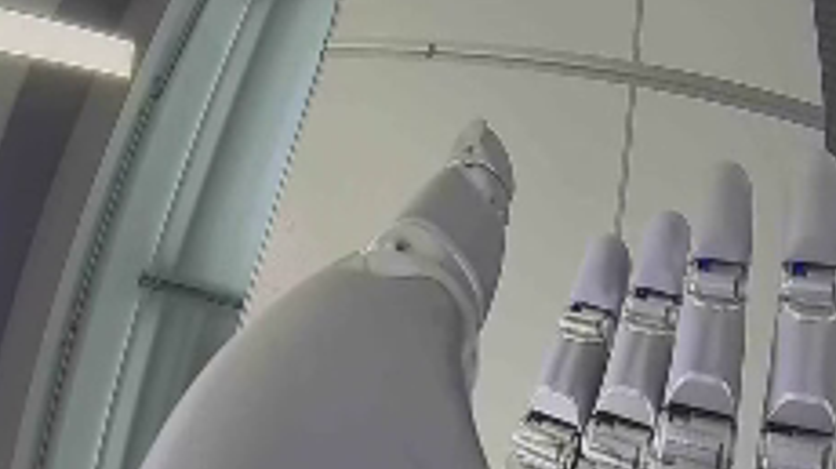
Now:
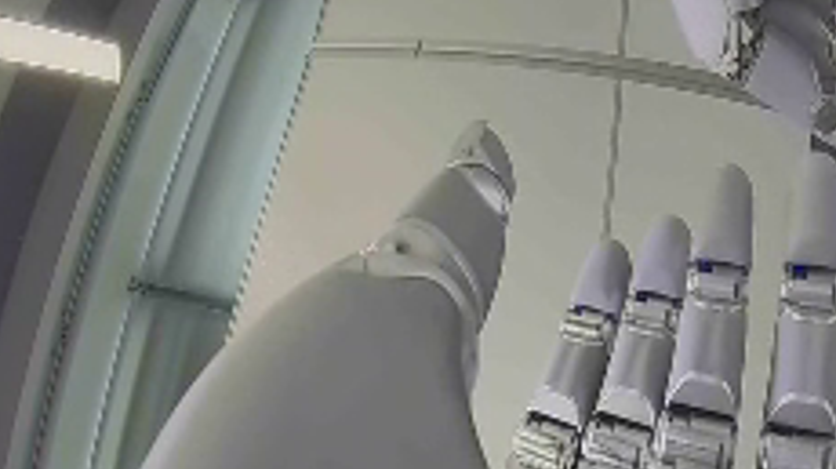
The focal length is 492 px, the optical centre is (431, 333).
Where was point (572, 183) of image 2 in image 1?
[583, 189]
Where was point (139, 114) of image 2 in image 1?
[150, 110]
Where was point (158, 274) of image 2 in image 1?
[169, 269]
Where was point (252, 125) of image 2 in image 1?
[264, 123]
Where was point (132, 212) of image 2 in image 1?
[143, 207]
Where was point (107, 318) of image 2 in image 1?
[116, 312]
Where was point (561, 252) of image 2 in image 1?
[571, 258]
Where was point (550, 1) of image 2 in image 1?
[564, 6]
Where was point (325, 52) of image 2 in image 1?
[337, 52]
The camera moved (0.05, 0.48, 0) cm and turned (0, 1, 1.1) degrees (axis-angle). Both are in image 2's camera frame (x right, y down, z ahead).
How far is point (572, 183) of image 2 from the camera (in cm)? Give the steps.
In image 1: (583, 189)
Lens distortion: too large to triangulate
Estimated depth ≈ 100.8 cm
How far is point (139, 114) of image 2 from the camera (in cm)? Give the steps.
In image 1: (150, 110)
Lens distortion: too large to triangulate
Estimated depth ≈ 175.7 cm
